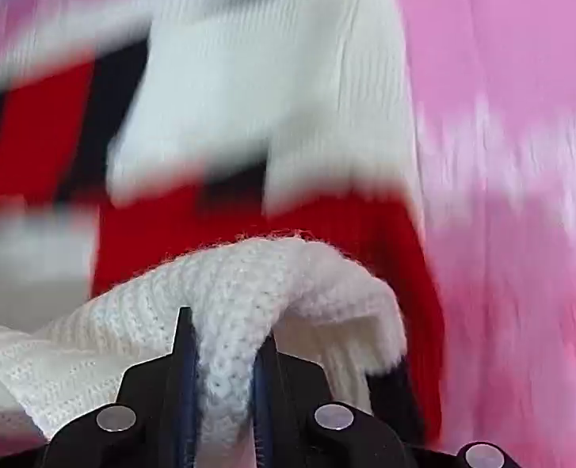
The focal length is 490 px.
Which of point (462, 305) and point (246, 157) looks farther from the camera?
point (246, 157)

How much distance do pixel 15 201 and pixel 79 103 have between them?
0.10 m

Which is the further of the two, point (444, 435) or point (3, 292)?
point (3, 292)

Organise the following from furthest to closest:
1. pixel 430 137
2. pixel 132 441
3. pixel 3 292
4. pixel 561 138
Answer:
pixel 3 292 → pixel 430 137 → pixel 561 138 → pixel 132 441

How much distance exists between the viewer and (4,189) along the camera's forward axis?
0.36 meters

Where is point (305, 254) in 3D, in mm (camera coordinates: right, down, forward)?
(5, 5, 128)

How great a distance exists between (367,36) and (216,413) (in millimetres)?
240

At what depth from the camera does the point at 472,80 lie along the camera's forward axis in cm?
24.7

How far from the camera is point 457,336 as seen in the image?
0.22 m

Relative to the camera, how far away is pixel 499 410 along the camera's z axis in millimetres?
200

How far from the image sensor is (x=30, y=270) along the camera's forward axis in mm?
323

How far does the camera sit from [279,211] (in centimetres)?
25.9

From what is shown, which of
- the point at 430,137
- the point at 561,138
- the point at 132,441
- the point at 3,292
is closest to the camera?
the point at 132,441

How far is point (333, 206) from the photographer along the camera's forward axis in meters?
0.25

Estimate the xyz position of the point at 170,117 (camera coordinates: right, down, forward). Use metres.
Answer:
(-0.076, -0.076, 0.308)

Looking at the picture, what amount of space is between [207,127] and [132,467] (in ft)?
0.81

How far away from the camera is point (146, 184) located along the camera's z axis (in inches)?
11.78

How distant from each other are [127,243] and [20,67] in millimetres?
264

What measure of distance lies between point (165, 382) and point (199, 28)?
0.30 metres

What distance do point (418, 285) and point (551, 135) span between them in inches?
4.07

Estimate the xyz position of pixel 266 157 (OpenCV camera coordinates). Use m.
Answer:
(-0.012, -0.042, 0.272)

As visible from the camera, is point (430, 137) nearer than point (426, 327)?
No

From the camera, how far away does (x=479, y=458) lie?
7.1 cm
